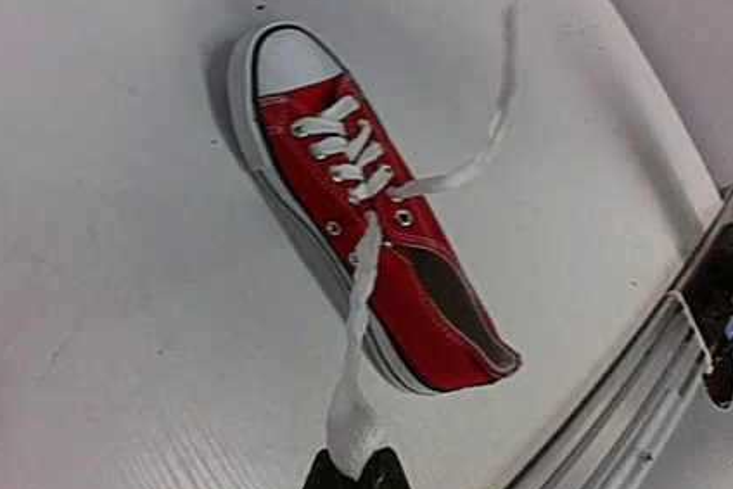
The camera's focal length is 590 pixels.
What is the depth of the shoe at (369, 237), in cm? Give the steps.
Physical span ≈ 23.4 cm
Edges: (248, 35), (460, 387)
Span in the image = √((460 − 248)² + (387 − 35)²) = 411 px
Distance = focal length × physical span ÷ span in the image = 590 × 23.4 ÷ 411 = 33.6 cm
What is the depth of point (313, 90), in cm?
34.2
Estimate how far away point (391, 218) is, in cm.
32.2
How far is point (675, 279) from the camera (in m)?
0.549
